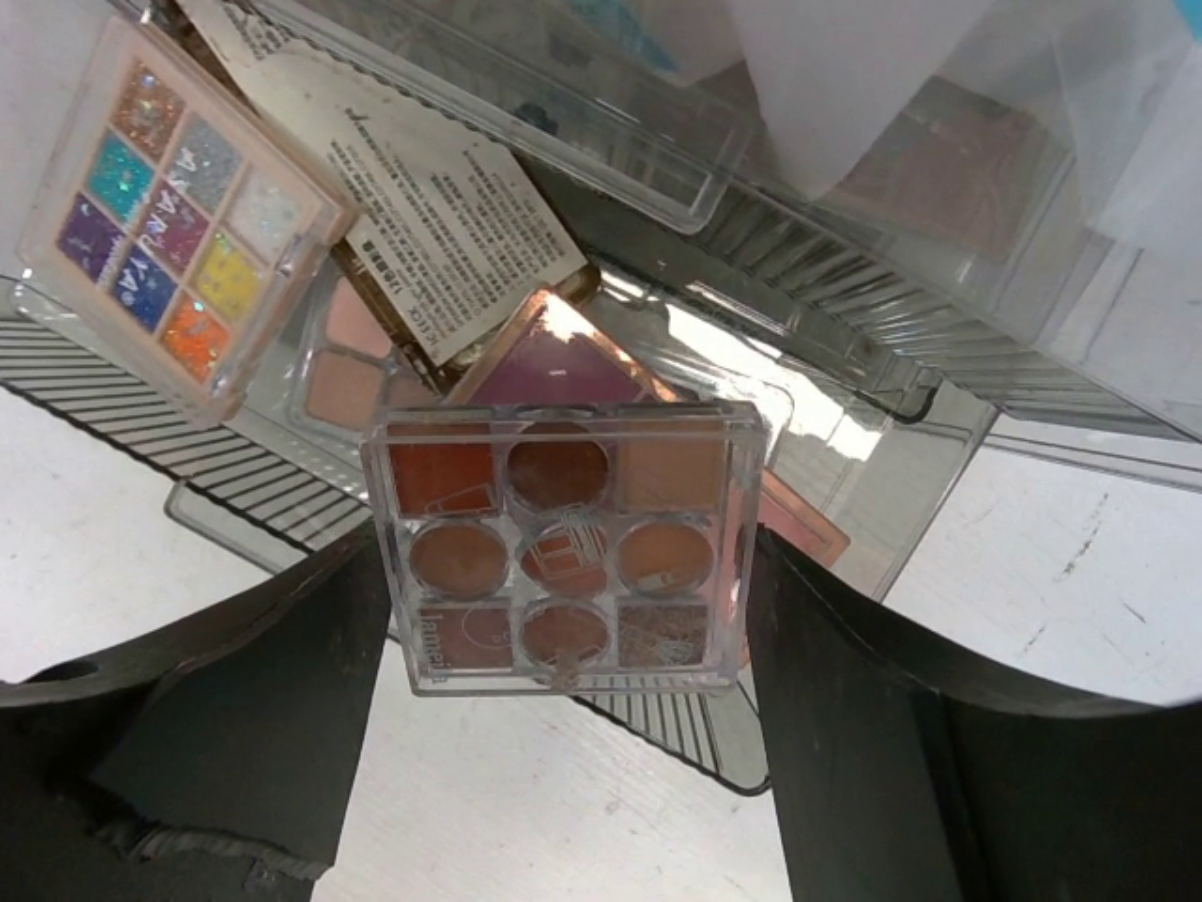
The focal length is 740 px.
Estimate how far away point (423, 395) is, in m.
0.20
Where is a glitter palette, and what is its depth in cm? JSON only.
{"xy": [177, 230], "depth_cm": 18.2}
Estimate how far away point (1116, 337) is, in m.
0.10
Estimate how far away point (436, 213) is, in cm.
17.8
